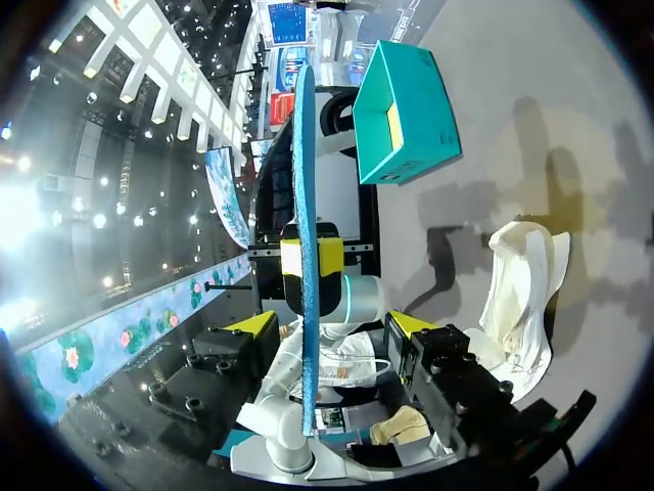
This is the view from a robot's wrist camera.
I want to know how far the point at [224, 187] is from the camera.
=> approximately 6479 mm
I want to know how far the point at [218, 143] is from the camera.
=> approximately 6557 mm
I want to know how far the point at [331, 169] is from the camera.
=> approximately 2623 mm
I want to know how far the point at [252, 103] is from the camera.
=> approximately 6672 mm
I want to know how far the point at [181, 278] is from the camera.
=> approximately 5429 mm
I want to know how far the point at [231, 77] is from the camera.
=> approximately 6128 mm
